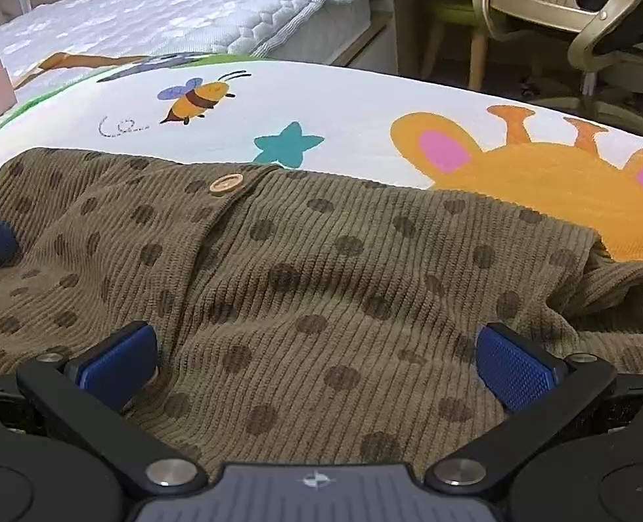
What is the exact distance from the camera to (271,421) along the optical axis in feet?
0.399

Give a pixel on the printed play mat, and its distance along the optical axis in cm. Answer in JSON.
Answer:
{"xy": [442, 98], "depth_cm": 30.4}

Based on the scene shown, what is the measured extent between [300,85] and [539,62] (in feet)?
4.538

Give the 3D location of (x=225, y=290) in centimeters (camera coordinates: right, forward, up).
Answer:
(-3.0, 15.3, -1.0)

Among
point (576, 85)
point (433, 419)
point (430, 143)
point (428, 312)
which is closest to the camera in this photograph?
point (433, 419)

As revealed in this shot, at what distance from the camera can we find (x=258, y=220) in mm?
176

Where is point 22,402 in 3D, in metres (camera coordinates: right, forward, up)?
(-0.055, 0.076, -0.028)

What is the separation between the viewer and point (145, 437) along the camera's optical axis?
0.067 m

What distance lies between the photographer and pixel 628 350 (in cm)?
13.2

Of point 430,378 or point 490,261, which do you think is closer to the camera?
point 430,378

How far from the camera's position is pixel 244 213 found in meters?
0.178

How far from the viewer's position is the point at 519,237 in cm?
16.2

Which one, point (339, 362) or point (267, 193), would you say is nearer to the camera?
point (339, 362)

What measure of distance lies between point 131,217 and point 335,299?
0.086 meters

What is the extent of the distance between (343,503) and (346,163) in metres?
0.228

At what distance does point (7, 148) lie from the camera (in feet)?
1.182

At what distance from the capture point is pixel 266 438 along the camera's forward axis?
0.119m

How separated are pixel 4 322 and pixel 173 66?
34.4 cm
